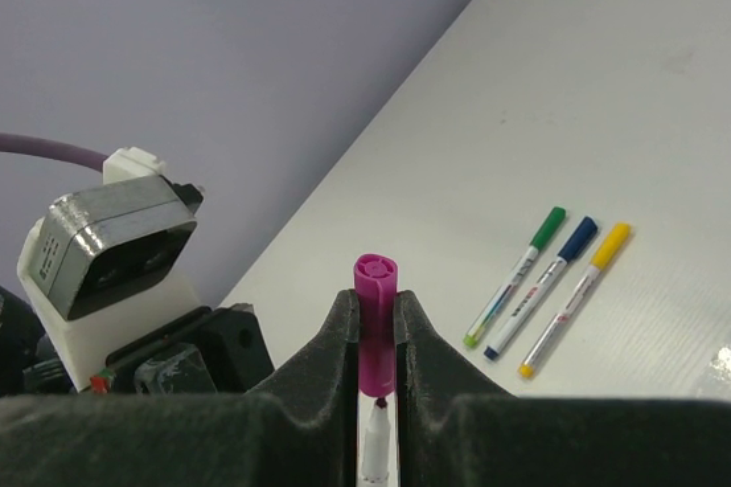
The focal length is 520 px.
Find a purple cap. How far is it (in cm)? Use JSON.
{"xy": [376, 271], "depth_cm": 13.7}
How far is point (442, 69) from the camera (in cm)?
71.5
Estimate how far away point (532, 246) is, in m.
0.444
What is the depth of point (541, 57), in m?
0.597
